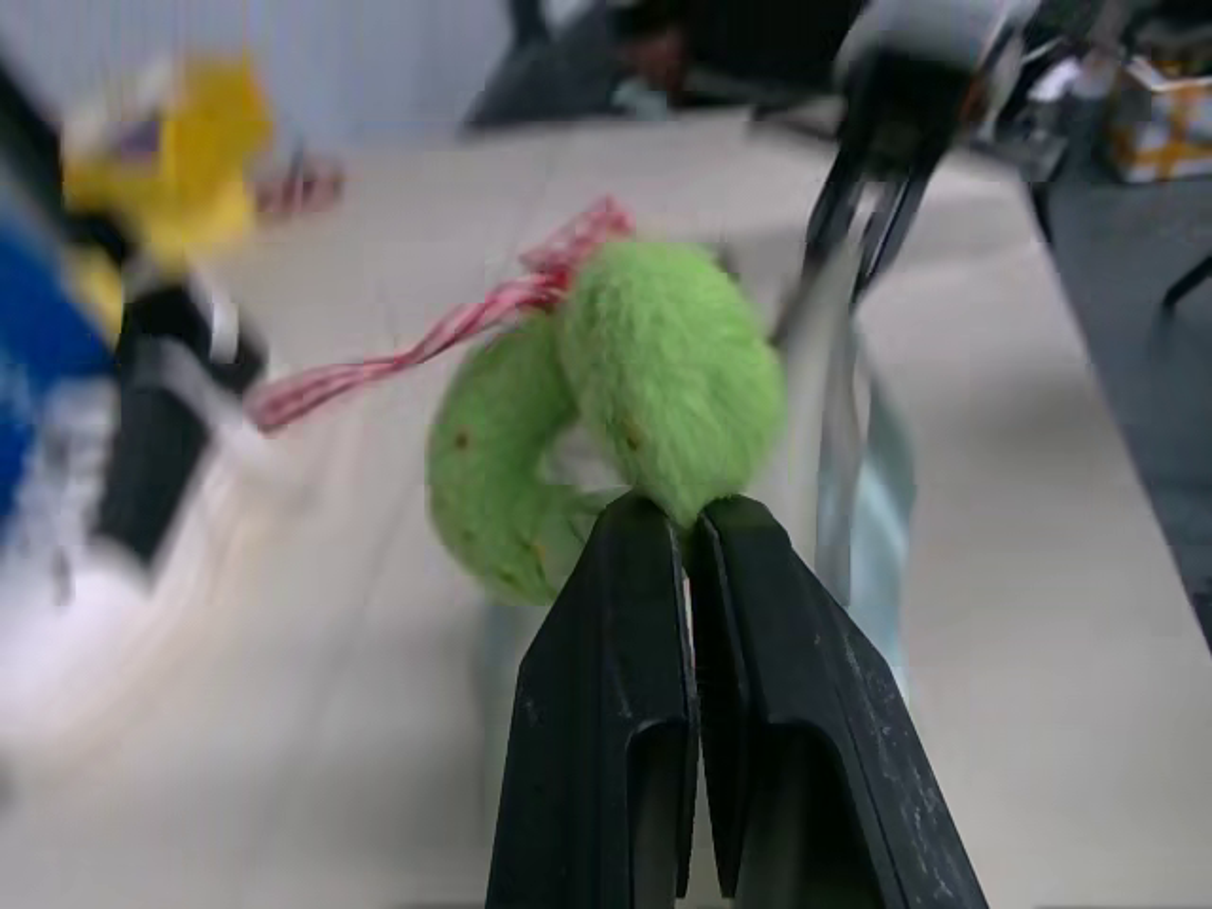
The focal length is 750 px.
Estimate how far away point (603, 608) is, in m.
0.070
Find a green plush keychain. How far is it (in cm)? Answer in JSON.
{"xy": [654, 358], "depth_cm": 9.0}
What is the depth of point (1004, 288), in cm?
46.5
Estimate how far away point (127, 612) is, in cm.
35.4
